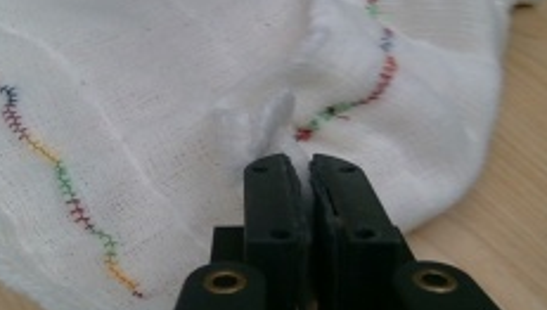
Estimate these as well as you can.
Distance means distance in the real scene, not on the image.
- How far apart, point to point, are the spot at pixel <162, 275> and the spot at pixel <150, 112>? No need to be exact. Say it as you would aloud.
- six centimetres
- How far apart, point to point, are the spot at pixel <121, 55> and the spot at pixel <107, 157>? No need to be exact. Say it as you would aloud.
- four centimetres
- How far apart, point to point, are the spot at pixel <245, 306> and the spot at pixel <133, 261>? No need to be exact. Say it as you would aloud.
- seven centimetres
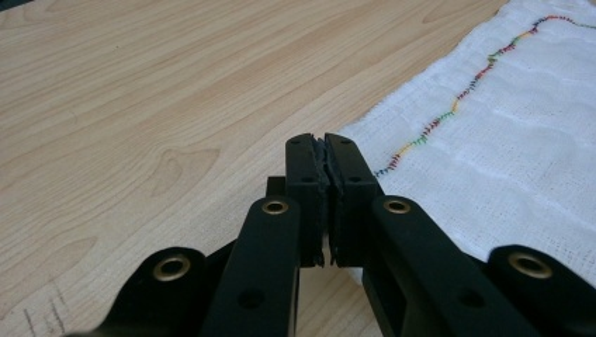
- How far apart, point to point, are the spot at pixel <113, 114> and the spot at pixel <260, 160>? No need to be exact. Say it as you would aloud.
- nine centimetres
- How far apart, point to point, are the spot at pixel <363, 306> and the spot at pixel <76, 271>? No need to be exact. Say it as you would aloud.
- twelve centimetres
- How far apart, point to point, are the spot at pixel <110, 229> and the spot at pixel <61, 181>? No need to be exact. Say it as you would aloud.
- four centimetres
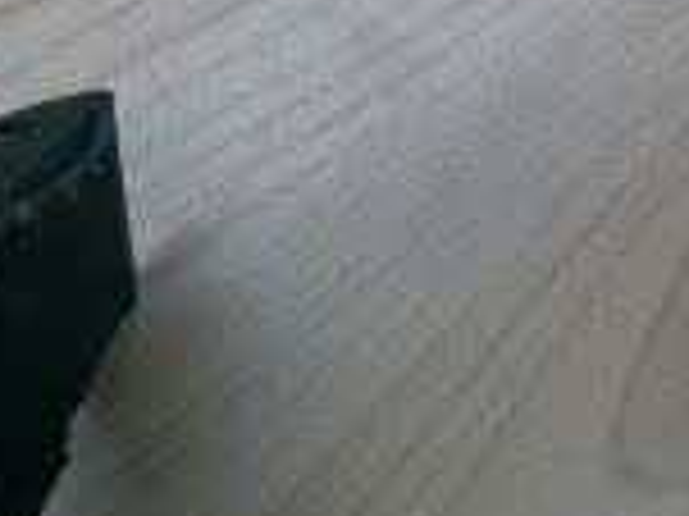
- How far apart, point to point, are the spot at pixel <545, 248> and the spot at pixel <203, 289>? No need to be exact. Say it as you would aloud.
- four centimetres
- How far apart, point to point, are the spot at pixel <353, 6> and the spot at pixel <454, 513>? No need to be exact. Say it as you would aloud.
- six centimetres
